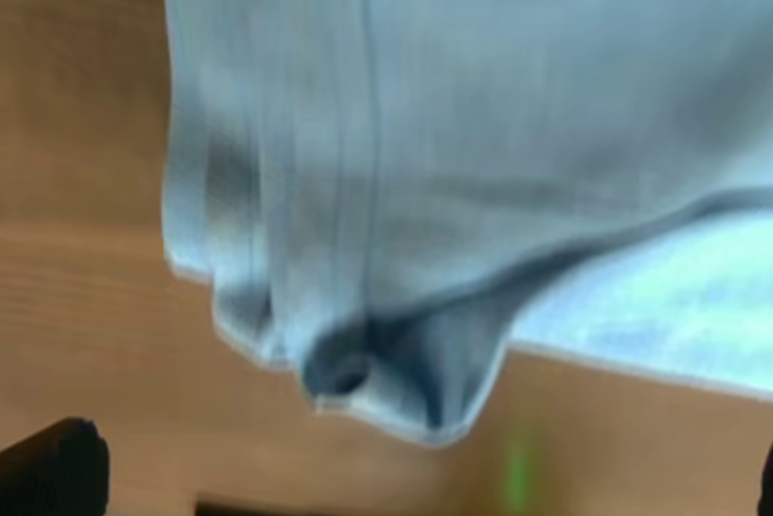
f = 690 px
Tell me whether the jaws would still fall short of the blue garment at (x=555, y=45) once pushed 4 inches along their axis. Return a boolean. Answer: False
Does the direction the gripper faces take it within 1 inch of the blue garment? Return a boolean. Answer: False
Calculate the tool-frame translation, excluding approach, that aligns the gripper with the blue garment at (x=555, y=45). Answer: 0.8 inches to the right, then 1.8 inches up
